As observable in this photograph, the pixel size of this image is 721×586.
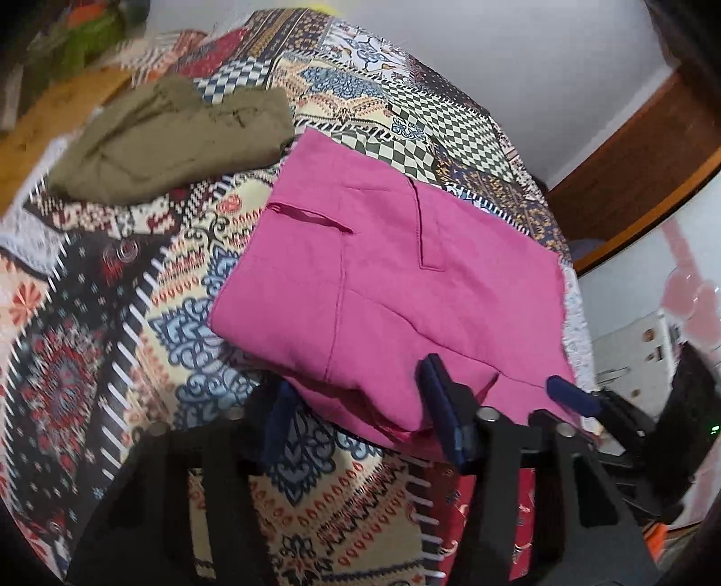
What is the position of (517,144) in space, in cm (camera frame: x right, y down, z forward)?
(112.6, -106.4, 158.1)

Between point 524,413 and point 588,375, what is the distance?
0.240 m

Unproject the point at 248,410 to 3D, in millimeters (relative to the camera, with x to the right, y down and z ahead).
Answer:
(-36, 38, 77)

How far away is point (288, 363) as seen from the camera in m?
0.100

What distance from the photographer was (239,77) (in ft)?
0.907

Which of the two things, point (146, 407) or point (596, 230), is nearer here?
point (146, 407)

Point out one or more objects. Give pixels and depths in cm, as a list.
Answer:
- olive-green garment [171,135]: 18.9 cm

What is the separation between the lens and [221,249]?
0.139m

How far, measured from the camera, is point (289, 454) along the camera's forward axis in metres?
0.096

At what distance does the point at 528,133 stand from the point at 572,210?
68.5 centimetres

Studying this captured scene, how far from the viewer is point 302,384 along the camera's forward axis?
10.3cm

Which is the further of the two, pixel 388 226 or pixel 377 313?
pixel 388 226

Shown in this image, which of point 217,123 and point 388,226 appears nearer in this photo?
point 388,226

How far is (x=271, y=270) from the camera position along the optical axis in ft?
0.362

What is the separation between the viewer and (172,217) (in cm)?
16.1

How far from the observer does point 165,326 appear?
10.8 centimetres

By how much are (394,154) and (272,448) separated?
273 mm

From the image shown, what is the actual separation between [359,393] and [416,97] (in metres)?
0.518
